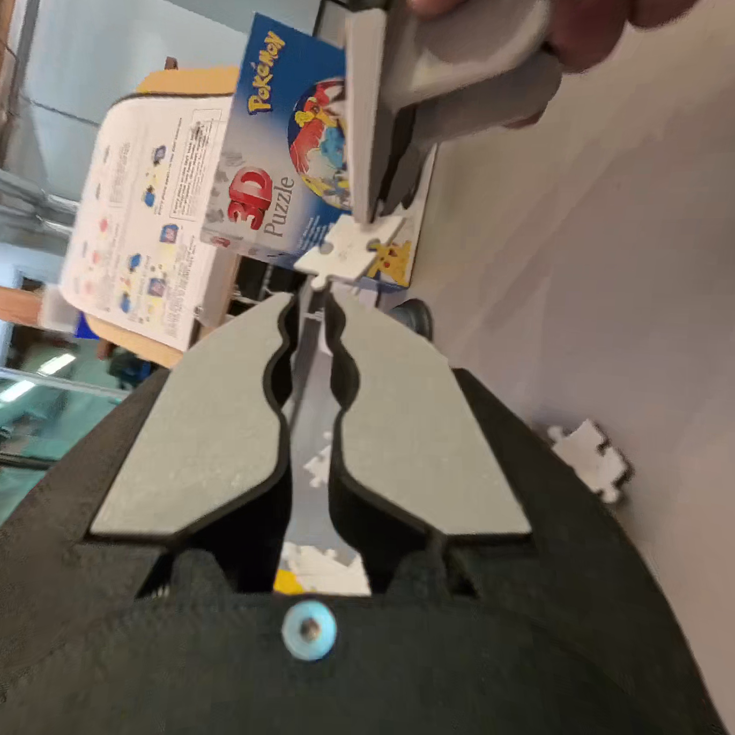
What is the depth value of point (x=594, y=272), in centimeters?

Around 22.7 cm.

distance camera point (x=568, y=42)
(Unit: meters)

It's 0.140 m away.

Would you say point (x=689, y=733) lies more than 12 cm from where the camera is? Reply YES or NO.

NO

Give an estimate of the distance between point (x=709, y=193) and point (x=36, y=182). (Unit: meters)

That's roughly 5.173 m.

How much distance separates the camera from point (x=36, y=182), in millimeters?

3683 mm, roughly.

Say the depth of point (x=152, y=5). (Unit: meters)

Depth: 3.636 m.

